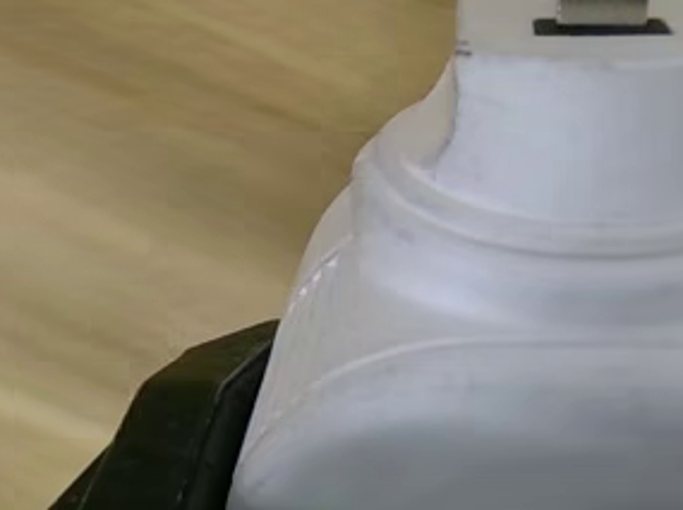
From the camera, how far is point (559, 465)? 6.3 cm
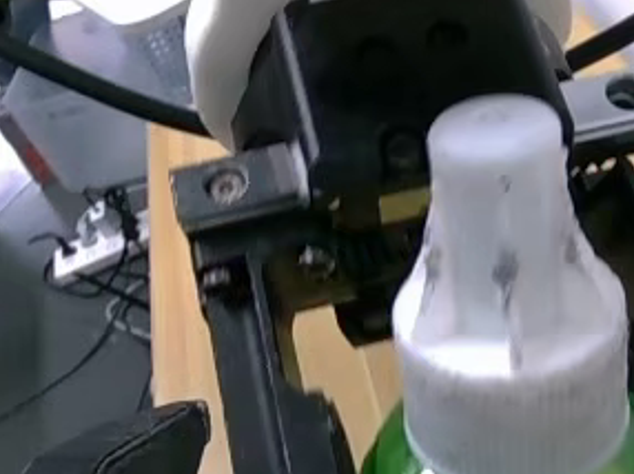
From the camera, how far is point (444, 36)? 12.6 cm
